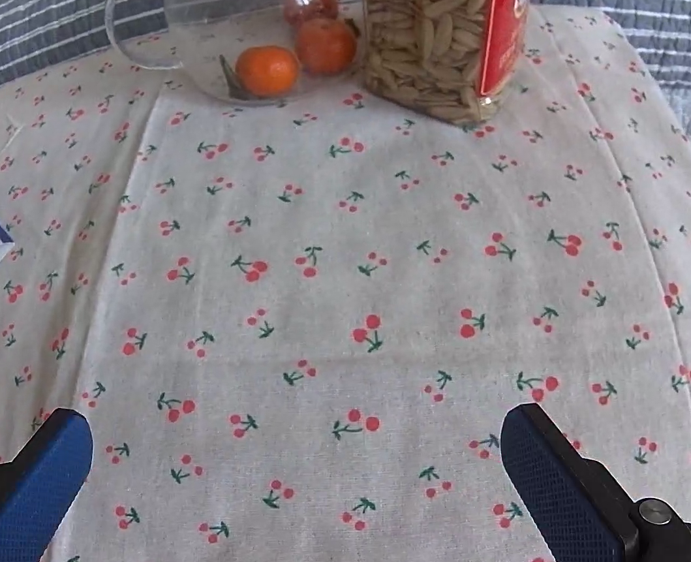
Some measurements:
**Question:** How long would a straight line from point 523,183 to point 524,488 be (inches)? No need to be exact.
**Answer:** around 7 in

**Question:** Tell me how far into the scene point 451,76 sits, measured from the camera. Use inches. No need to be exact.
**Answer:** around 9 in

**Question:** What depth would a depth sensor at the camera report for the cherry-print cloth at 299,281 (inches)? No need to be exact.
**Answer:** around 9 in

**Question:** Which is farther out, point 524,488 or point 350,17?
**Answer:** point 350,17

